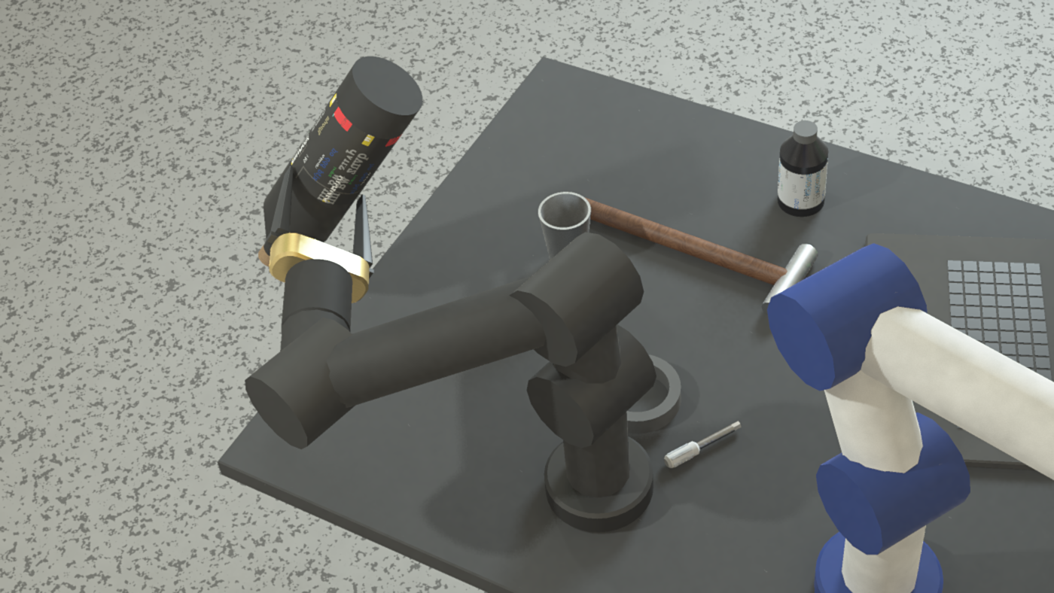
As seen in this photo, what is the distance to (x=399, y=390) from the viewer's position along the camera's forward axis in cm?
170.9

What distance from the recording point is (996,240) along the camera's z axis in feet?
6.940

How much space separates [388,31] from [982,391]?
232.4 cm

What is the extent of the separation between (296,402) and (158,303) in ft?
5.023

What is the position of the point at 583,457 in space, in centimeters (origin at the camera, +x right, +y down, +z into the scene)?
(6.1, 17.5, 182.1)

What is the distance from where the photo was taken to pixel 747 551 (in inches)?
72.88

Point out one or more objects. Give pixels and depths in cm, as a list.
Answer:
- screwdriver [696, 447]: 193.2 cm
- cup [563, 220]: 214.0 cm

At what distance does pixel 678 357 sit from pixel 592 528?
275 millimetres

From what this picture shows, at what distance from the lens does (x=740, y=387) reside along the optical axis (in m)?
2.004

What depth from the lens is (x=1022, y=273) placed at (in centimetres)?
207.5

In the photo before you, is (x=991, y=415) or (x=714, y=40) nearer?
(x=991, y=415)

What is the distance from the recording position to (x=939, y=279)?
207.9 centimetres

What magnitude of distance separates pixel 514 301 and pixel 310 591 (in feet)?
3.830

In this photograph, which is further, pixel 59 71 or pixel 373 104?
pixel 59 71

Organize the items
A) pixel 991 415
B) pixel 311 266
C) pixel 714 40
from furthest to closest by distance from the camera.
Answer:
pixel 714 40
pixel 311 266
pixel 991 415

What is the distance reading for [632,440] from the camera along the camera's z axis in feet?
6.303

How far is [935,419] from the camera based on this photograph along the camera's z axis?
1.937m

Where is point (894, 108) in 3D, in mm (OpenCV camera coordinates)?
(730, -373, 3333)
